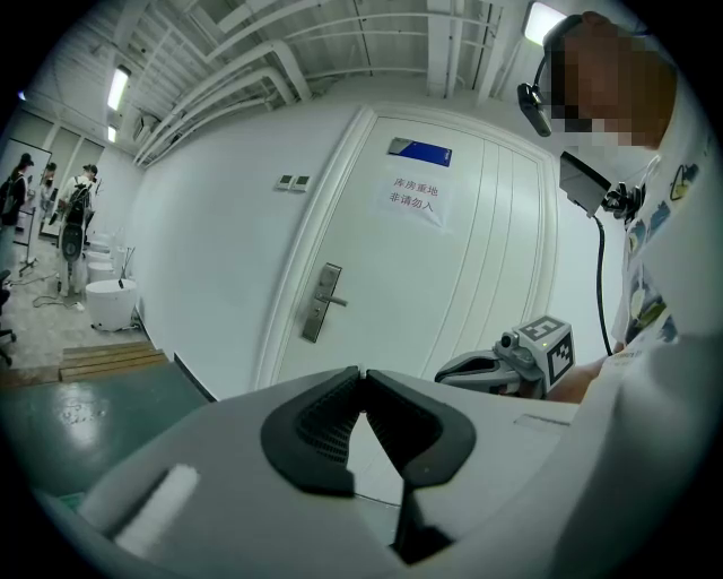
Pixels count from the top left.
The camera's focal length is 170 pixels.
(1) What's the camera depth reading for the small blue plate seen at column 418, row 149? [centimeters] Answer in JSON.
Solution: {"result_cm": 62.0}
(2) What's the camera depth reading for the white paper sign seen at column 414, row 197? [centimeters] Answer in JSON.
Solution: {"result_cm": 61.1}
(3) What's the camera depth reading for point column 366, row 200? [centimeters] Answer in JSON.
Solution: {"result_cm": 65.3}
